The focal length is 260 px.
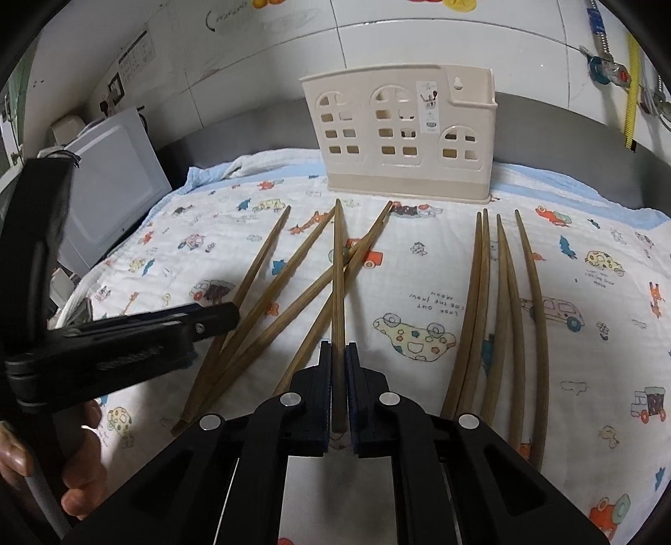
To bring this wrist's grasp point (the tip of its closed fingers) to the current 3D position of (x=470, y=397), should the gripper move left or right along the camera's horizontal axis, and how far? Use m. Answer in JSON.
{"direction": "right", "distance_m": 0.069}

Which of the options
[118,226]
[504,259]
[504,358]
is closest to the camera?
[504,358]

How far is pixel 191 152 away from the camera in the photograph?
0.449 meters

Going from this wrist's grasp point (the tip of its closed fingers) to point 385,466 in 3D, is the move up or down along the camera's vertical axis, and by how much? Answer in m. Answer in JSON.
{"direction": "down", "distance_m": 0.051}

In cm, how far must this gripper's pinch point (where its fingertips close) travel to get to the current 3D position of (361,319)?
4.2

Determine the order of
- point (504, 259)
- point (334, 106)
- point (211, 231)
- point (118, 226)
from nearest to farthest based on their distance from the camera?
point (504, 259)
point (334, 106)
point (211, 231)
point (118, 226)

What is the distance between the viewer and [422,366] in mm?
134

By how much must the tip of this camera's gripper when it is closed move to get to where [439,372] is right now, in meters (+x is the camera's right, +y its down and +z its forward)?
(0.056, 0.012, -0.001)

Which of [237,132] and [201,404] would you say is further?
[237,132]

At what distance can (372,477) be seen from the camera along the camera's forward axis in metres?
0.098

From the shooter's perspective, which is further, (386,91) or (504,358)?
(386,91)

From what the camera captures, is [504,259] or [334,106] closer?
[504,259]

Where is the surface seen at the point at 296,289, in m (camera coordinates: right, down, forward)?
(-0.029, 0.003, 0.196)

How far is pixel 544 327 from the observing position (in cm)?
12.5

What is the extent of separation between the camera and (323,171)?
13.53 inches

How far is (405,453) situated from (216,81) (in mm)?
563

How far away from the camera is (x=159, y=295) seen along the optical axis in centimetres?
23.0

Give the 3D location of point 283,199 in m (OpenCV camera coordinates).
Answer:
(-0.065, -0.107, 0.307)

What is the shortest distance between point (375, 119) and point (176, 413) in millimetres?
296

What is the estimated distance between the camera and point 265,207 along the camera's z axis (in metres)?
0.305

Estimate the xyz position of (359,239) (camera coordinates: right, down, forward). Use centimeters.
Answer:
(2.2, -4.0, 22.3)

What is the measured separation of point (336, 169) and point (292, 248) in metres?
0.115

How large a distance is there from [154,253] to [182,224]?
0.065m

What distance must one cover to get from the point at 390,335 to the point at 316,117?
231 mm

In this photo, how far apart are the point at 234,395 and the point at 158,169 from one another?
54.8 centimetres

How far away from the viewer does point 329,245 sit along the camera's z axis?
225 mm

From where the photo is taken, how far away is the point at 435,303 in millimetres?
160
